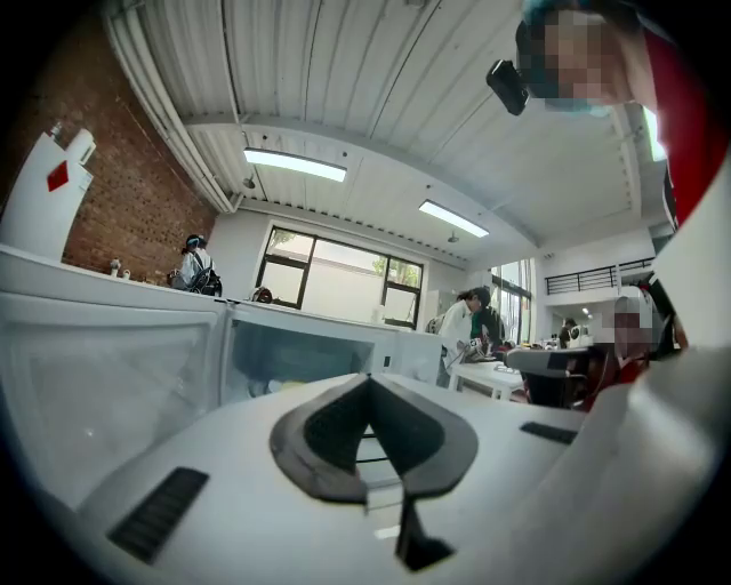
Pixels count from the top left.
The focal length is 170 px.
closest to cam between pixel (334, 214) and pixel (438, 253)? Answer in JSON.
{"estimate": "pixel (334, 214)"}
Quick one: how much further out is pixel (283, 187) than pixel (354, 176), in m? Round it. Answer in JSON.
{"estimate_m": 0.3}
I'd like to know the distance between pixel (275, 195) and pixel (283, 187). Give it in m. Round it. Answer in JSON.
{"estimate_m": 0.3}
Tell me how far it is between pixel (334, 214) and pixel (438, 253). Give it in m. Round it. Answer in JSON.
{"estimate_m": 2.4}
